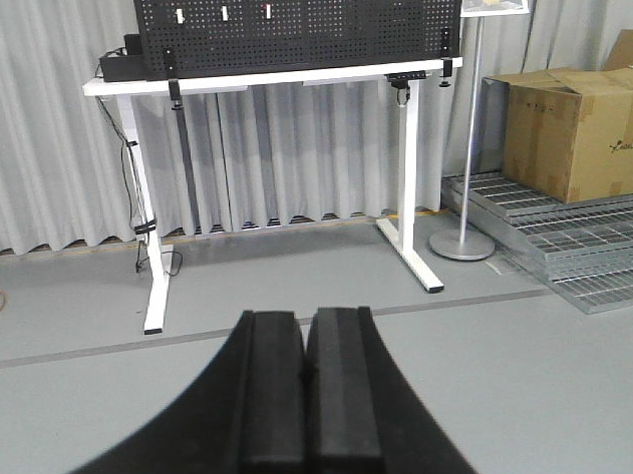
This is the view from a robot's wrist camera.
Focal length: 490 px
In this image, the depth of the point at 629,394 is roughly 139.8 centimeters.
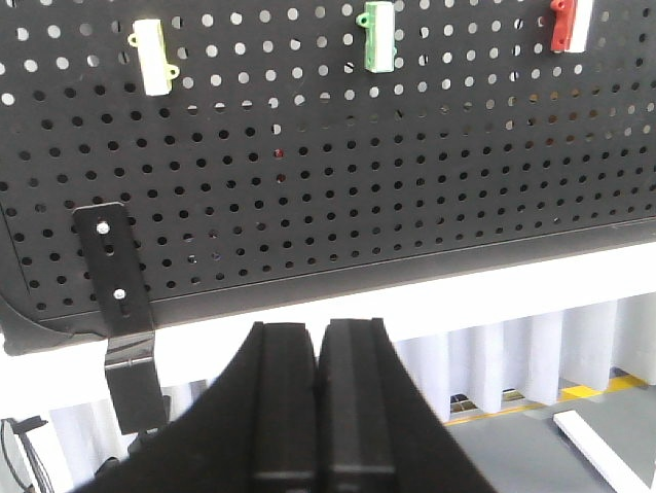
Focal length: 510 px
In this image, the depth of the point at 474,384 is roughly 139.8 centimeters.
